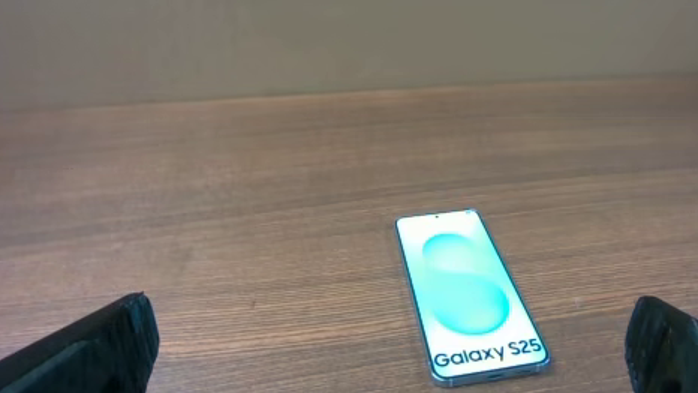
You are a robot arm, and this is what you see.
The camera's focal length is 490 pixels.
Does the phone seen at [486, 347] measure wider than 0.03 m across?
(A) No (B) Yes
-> B
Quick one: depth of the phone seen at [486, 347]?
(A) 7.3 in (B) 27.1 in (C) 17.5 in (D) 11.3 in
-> D
